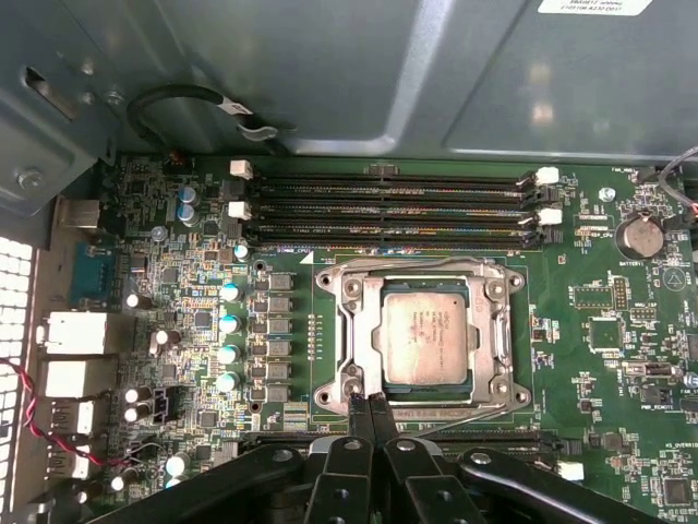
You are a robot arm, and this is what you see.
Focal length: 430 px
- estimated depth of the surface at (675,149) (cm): 21.4
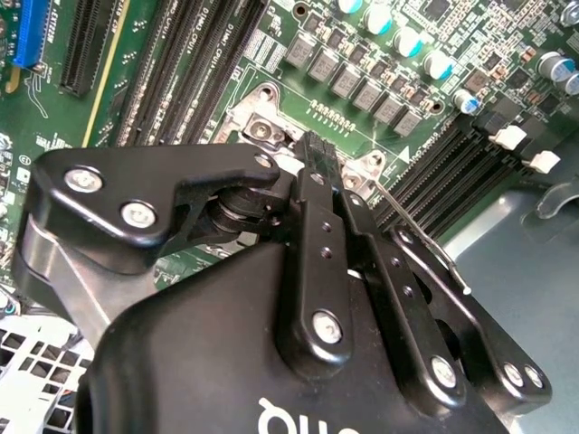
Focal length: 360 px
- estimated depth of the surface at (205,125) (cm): 15.5
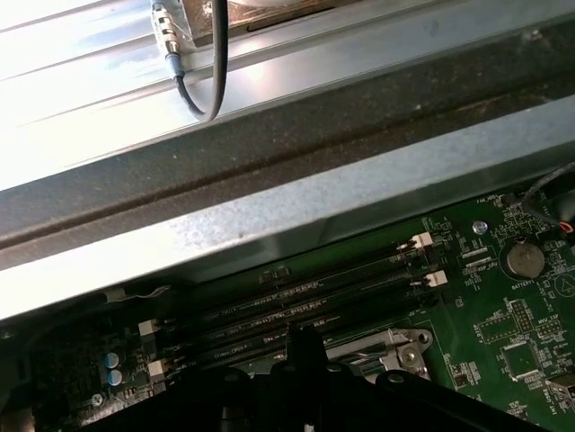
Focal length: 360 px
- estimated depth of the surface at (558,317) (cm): 19.3
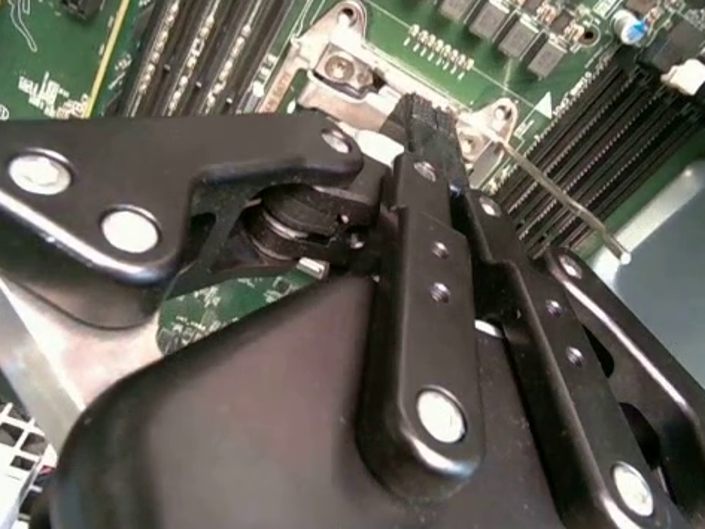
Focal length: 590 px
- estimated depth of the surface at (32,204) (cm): 6.7
